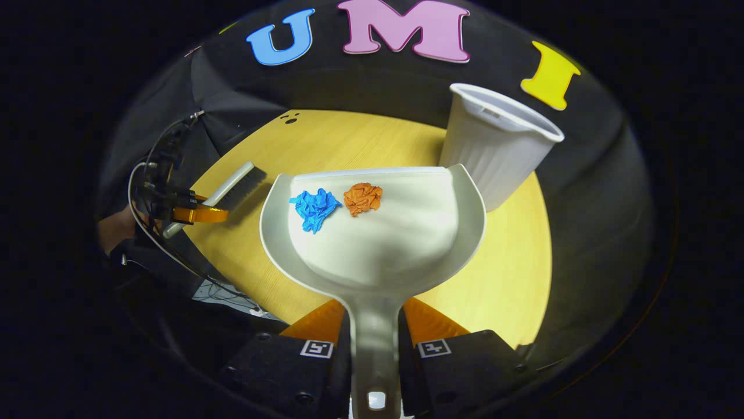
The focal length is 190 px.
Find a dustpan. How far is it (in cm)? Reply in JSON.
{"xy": [378, 233], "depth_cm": 17.1}
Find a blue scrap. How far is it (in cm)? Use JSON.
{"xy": [314, 208], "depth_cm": 18.3}
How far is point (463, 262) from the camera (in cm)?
12.2
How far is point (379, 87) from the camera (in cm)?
30.6
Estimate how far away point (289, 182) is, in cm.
20.1
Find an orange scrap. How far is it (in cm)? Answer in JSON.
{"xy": [363, 197], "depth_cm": 18.3}
